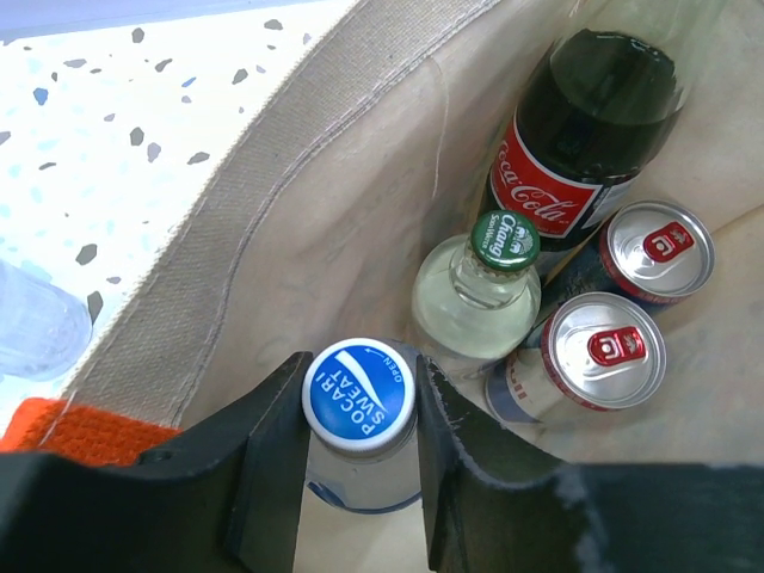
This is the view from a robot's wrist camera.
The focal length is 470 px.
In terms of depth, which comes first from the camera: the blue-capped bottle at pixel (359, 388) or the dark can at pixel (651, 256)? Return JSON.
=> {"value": "blue-capped bottle"}
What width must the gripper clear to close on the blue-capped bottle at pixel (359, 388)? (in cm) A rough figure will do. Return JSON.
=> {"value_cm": 3}
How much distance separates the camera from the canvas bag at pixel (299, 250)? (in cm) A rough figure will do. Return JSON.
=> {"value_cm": 14}
